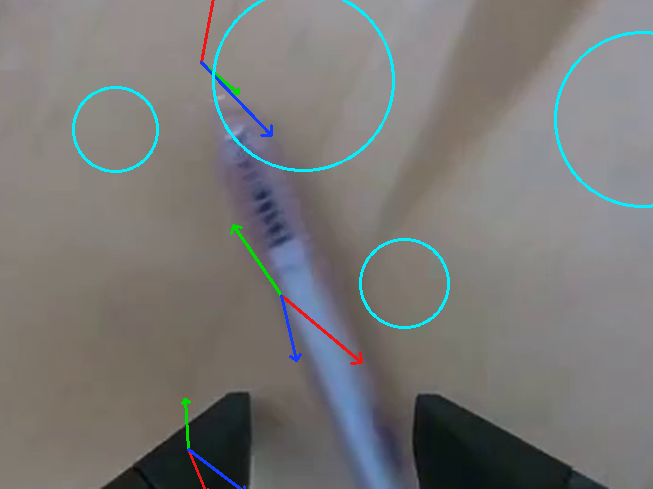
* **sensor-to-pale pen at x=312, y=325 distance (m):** 0.11
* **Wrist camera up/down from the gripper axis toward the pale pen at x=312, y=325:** up
